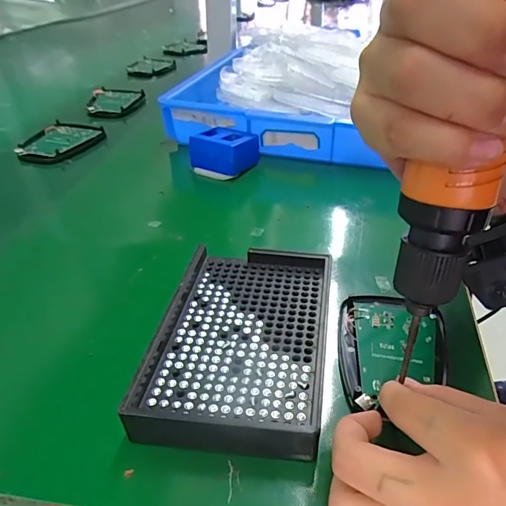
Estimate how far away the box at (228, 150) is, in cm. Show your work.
Edge pixels: (189, 153), (259, 153)
Actual size: about 7.0 cm
Apparent size = 259 - 189 = 70 px
Focal length: about 420 px
Distance from the camera = focal length * actual size / apparent size = 420 * 7.0 / 70 = 42.0 cm
